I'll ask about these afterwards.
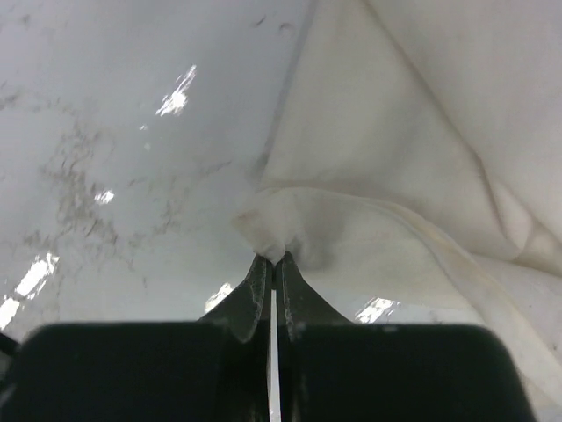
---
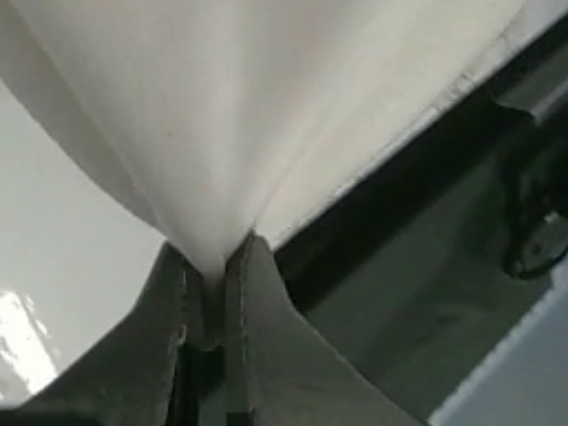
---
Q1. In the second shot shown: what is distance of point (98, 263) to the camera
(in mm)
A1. 249

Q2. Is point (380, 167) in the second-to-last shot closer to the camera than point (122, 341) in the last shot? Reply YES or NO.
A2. NO.

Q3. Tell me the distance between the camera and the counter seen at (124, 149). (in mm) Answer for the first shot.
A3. 137

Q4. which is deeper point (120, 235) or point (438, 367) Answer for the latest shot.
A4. point (438, 367)

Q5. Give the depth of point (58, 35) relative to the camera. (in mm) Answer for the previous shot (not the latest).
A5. 125

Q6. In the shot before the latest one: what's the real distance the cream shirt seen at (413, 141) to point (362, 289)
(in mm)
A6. 69

